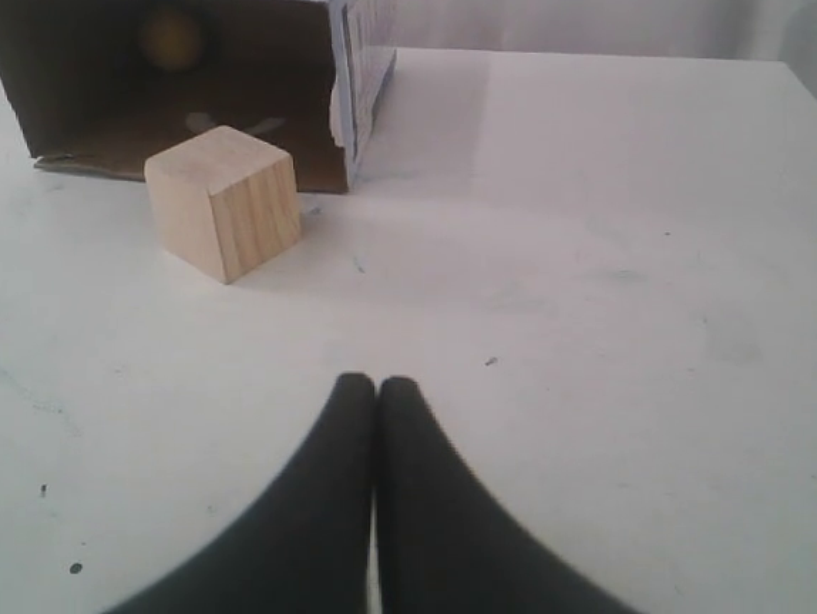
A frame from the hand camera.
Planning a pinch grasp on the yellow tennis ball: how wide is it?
2.2 inches
